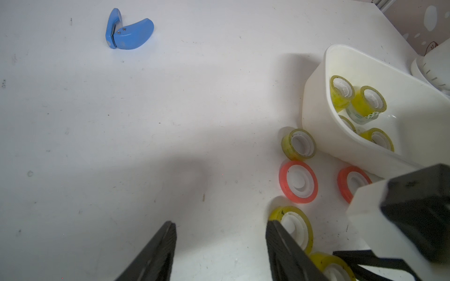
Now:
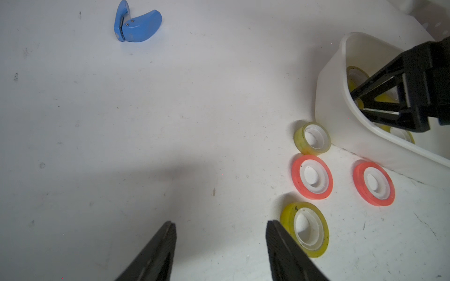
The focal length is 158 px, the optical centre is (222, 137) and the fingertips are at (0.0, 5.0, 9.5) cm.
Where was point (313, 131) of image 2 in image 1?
[300, 137]
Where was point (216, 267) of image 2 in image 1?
[205, 272]
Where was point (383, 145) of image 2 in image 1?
[364, 152]
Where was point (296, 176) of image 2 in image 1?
[283, 181]
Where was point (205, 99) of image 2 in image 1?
[196, 106]
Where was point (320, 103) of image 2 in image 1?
[306, 111]
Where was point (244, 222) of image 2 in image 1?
[232, 226]
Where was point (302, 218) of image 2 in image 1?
[289, 221]
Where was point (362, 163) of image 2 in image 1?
[345, 168]
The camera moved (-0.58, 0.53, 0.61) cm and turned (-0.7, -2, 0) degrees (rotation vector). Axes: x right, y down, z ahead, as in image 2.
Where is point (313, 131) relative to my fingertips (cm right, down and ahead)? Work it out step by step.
Same point in image 1: (300, 137)
Lens distortion: small
With the camera's turn undone = (300, 137) rotated by (0.7, 2, 0) degrees = (307, 135)
Shift in x = 307 − 313 = -6 px, too small to triangulate
Estimated depth ≈ 22.0 cm
Right of the camera = (x − centre x) × depth ÷ focal length = (313 − 222) × 22.0 ÷ 158 = 12.7 cm
Down from the camera = (y − centre y) × depth ÷ focal length = (131 − 137) × 22.0 ÷ 158 = -0.8 cm
Offset = (right, down, depth) − fingertips = (12.7, -0.8, 22.0) − (0.0, 5.0, 9.5) = (12.7, -5.8, 12.5) cm
Between the fingers? no
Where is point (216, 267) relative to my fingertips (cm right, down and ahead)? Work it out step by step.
Same point in image 1: (205, 272)
Lens distortion: small
With the camera's turn undone = (205, 272) rotated by (0.7, 2, 0) degrees = (211, 268)
Shift in x = 211 − 216 = -5 px, too small to triangulate
Estimated depth ≈ 14.9 cm
Right of the camera ≈ -0.5 cm
Down from the camera ≈ 11.5 cm
Offset = (right, down, depth) − fingertips = (-0.5, 11.5, 14.9) − (0.0, 5.0, 9.5) = (-0.5, 6.5, 5.4) cm
Between the fingers? no
